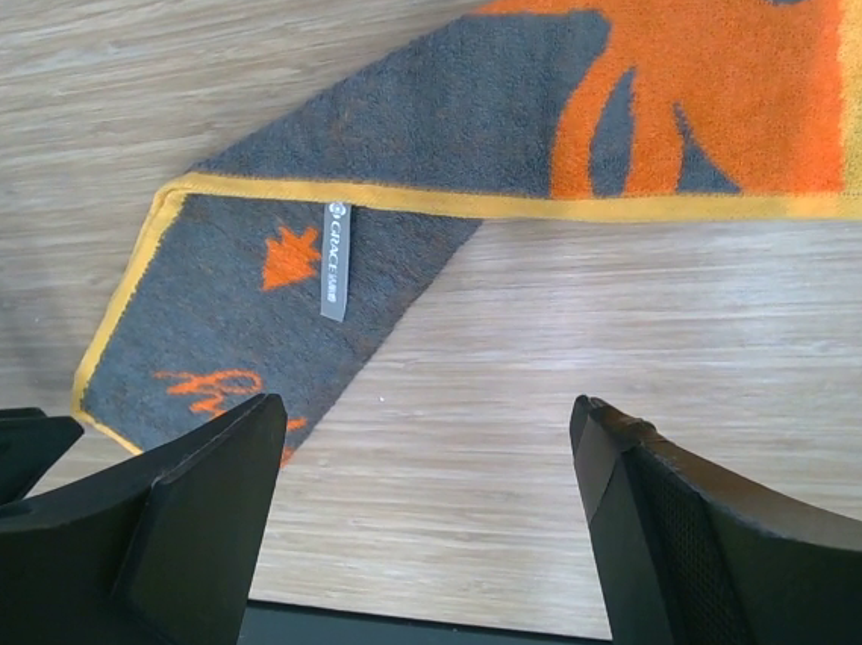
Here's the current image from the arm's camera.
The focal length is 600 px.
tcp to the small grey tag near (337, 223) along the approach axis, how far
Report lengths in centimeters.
12.6
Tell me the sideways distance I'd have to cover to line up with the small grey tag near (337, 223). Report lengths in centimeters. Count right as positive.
-4.2
